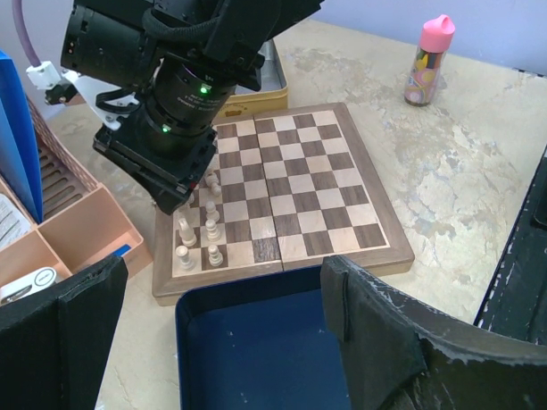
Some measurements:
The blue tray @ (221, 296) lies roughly 25.8 cm from the fingertips.
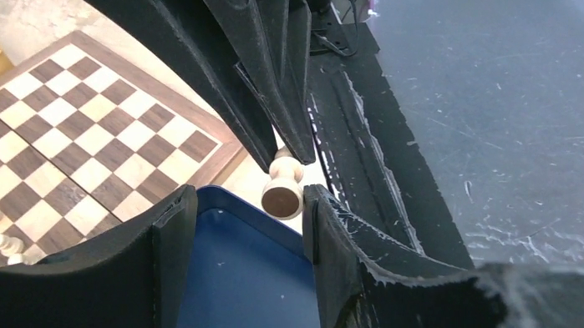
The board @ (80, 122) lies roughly 31.1 cm from the fingertips.
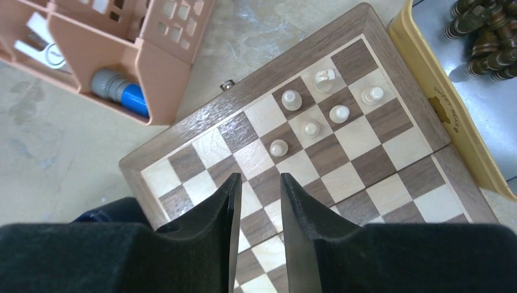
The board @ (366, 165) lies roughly 12.7 cm from the fingertips.
